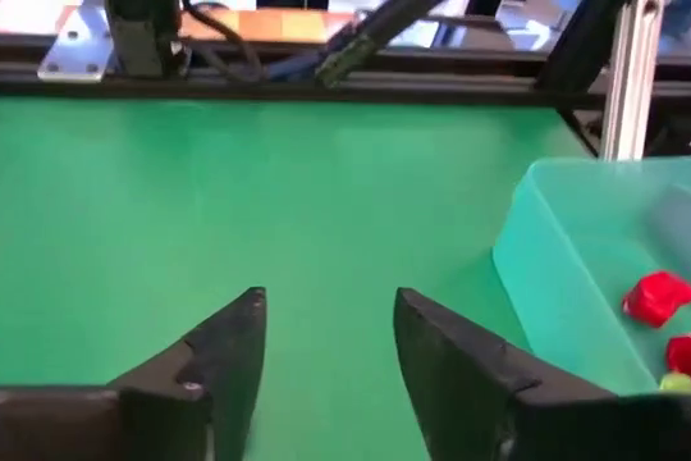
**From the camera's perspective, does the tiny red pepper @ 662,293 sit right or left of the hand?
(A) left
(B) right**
(B)

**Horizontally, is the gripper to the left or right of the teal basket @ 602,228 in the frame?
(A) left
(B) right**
(A)

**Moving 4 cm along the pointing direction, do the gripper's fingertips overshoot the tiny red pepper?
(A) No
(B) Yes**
(A)

